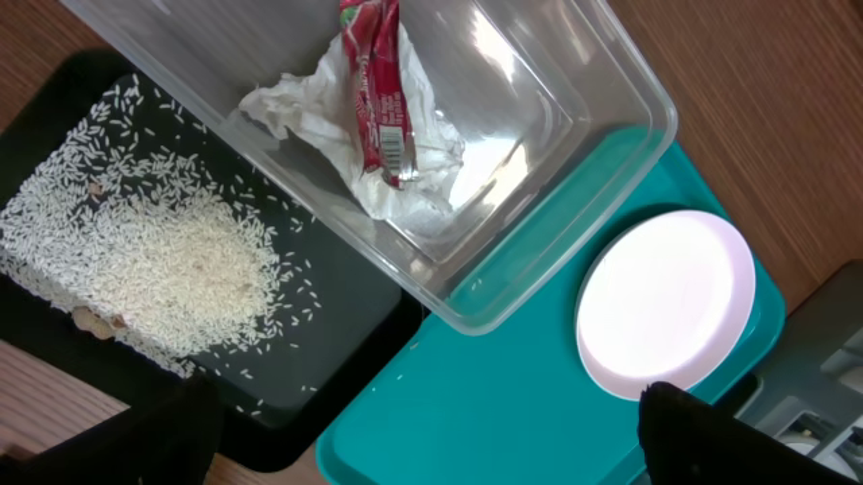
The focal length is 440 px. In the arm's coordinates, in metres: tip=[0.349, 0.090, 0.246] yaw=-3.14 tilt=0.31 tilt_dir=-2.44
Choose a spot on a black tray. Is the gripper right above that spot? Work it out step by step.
Black tray: at (267, 442)
Where the gripper would land: (357, 210)
Gap right in the image ~ -0.079 m
Gap up in the image ~ -0.194 m
Image right, in the arm's axes = (cos(yaw), sin(yaw)) = (cos(-3.14), sin(-3.14)) = (-1.000, -0.002)
Image up, in the arm's axes = (-sin(yaw), cos(yaw)) = (0.002, -1.000)
Move = gap right * image right + gap up * image up = -0.079 * (-1.000, -0.002) + (-0.194) * (0.002, -1.000) = (0.079, 0.194) m
Target = tip + move = (0.349, 0.090) + (0.079, 0.194) = (0.428, 0.284) m
Distance to move = sqrt(0.079**2 + 0.194**2) = 0.209 m
Lined up (within 0.02 m)? 0.209 >= 0.02, so no
